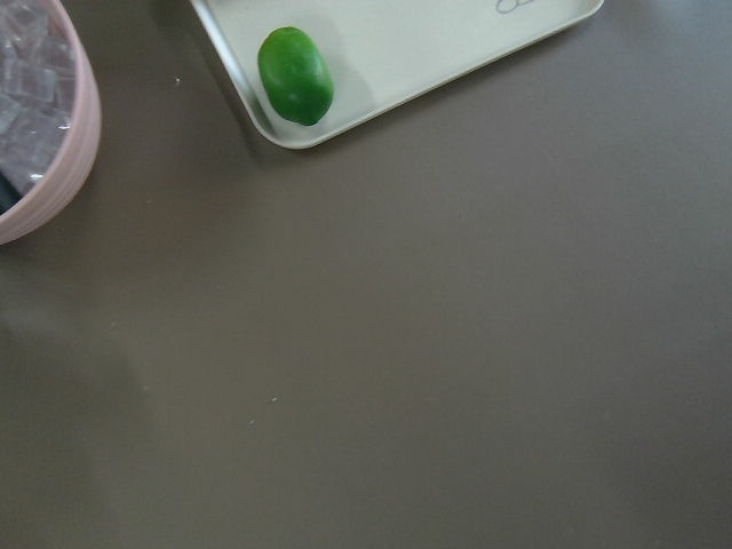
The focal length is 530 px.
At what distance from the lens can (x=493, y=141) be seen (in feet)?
1.340

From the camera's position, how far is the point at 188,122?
395 millimetres

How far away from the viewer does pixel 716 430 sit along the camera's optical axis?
1.258 feet

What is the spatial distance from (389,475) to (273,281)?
15.7cm

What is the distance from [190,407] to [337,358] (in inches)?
4.17

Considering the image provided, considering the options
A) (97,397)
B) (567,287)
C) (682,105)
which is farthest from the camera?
(682,105)

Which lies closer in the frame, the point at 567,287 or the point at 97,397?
the point at 97,397

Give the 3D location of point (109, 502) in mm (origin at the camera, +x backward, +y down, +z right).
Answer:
(-352, 149, -171)

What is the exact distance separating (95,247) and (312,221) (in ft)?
0.508

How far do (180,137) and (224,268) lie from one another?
0.104 meters

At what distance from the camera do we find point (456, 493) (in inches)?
14.39

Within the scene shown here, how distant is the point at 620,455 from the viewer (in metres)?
0.376

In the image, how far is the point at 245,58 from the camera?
1.320ft

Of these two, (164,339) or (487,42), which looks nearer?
(164,339)

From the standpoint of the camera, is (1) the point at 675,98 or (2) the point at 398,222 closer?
(2) the point at 398,222

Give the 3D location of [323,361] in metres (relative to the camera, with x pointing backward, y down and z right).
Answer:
(-0.374, 0.059, -0.031)

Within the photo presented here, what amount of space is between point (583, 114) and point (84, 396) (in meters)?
0.422

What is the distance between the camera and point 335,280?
1.260ft

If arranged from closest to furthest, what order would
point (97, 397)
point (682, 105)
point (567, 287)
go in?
point (97, 397) < point (567, 287) < point (682, 105)

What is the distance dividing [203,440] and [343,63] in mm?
294

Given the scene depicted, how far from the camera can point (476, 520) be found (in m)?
0.363

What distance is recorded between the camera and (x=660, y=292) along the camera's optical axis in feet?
1.304

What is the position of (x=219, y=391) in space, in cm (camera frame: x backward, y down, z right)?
(-36.7, 7.9, -10.2)
